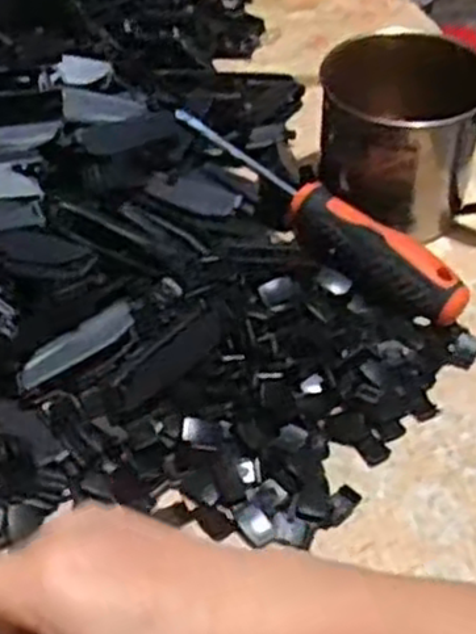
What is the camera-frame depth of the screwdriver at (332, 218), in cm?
49.7
